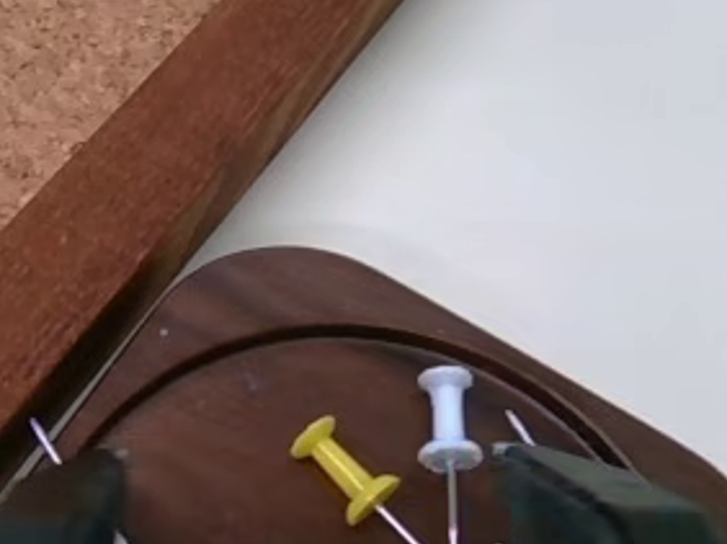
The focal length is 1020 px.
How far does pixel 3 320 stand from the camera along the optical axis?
0.412 feet

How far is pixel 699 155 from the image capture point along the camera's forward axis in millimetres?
196

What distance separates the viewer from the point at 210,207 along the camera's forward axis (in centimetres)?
15.0

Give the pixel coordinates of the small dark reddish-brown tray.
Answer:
(707, 485)

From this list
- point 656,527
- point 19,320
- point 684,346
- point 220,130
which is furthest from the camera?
point 684,346

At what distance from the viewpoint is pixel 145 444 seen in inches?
4.91

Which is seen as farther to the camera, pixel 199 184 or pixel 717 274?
pixel 717 274

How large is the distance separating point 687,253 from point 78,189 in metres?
0.104

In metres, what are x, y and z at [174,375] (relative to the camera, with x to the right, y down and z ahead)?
(-0.025, 0.013, 0.130)

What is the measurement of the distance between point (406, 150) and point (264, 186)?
0.092ft

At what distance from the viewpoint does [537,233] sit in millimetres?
177

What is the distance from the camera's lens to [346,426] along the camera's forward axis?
0.134 m

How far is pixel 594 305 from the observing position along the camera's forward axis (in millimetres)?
172

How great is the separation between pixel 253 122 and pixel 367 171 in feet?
0.090

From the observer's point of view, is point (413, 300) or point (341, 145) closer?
point (413, 300)

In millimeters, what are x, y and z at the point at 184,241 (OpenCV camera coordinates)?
(-26, -4, 146)

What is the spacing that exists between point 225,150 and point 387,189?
34 millimetres

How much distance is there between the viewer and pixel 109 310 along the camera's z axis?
13.1 cm
